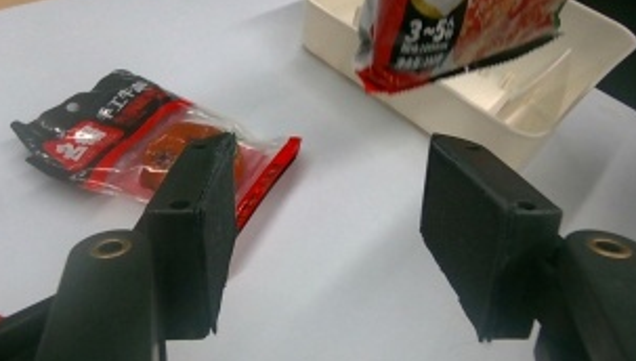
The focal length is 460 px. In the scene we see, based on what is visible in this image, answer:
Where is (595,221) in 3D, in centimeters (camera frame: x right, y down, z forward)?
(20.7, 3.1, 34.7)

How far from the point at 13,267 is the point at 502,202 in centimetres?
23.7

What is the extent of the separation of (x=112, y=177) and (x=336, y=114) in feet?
0.580

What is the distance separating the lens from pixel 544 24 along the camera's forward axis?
0.221 meters

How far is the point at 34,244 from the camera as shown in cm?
23.2

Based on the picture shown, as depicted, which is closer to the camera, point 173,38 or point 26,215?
point 26,215

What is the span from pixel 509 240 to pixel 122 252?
0.064 meters

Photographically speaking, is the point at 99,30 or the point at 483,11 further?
the point at 99,30

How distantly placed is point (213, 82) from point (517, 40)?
0.728ft

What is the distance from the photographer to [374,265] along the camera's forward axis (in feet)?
0.901

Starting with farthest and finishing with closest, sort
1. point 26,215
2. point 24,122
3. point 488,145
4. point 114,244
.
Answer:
point 488,145, point 24,122, point 26,215, point 114,244

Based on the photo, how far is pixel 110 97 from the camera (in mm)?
304

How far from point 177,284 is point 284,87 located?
305 mm

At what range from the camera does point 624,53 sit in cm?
33.9

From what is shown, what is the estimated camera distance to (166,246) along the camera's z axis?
7.7 cm

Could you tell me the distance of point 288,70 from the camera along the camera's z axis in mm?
386

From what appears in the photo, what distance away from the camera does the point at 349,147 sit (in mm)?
338

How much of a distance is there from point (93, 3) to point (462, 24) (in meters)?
0.335

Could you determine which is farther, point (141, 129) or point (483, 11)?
point (141, 129)

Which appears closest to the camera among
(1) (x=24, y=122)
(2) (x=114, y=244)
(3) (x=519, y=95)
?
(2) (x=114, y=244)

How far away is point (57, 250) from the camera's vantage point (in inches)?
9.18

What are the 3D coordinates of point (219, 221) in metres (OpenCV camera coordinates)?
(-0.020, 0.008, 0.090)

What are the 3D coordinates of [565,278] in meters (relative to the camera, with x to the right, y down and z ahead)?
(0.039, 0.015, 0.072)
